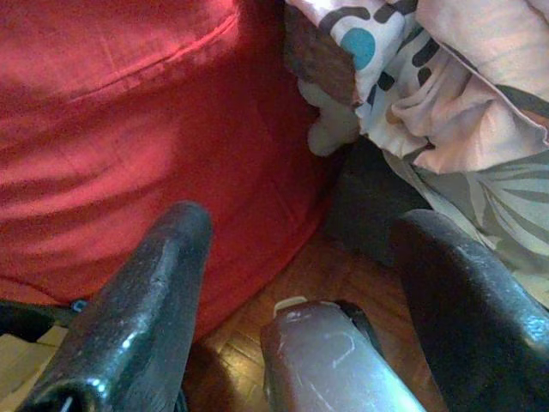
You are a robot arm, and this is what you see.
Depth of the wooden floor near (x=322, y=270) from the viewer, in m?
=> 0.60 m
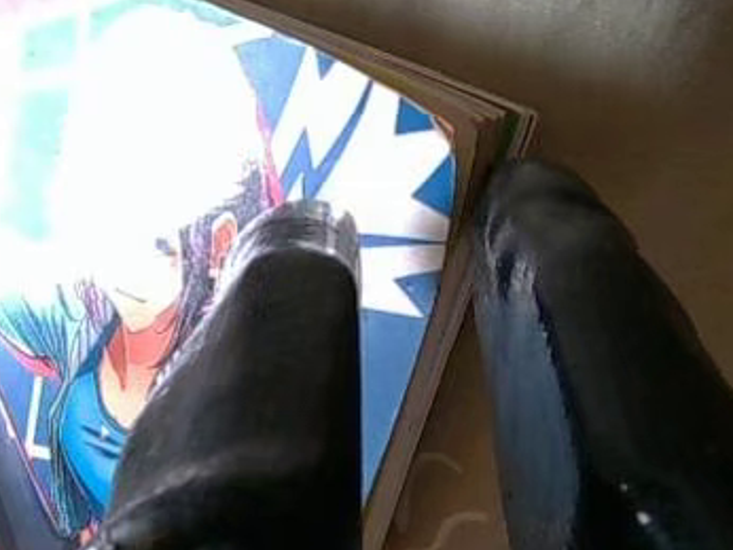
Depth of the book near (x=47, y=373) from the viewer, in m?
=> 0.17 m
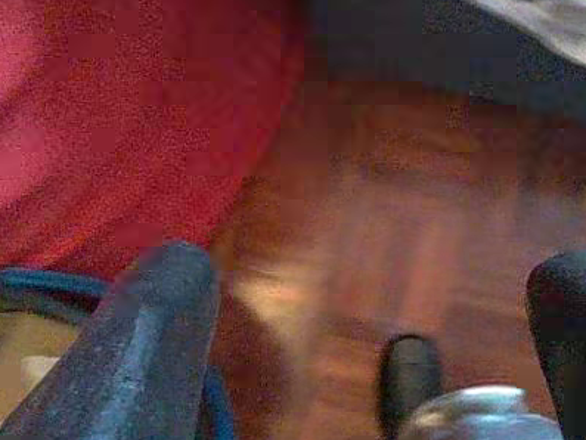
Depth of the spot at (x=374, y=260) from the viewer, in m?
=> 0.69 m
